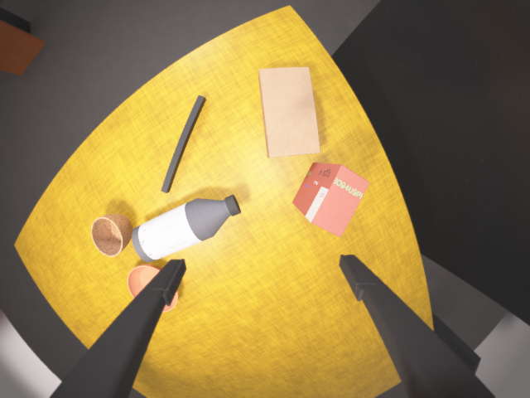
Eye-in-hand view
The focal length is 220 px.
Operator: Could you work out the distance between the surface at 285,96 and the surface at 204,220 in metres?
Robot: 0.21
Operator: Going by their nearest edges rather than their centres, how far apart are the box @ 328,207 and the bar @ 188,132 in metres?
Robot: 0.19
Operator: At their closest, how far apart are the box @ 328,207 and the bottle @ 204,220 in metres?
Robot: 0.08
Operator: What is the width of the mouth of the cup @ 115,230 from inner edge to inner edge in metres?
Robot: 0.06
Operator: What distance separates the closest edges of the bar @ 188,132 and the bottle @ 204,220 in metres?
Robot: 0.03
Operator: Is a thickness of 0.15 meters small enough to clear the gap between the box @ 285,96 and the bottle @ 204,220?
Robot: nope
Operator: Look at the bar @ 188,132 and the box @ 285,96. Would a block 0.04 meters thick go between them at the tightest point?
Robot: yep
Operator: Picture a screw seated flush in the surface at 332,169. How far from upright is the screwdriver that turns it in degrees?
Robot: 90
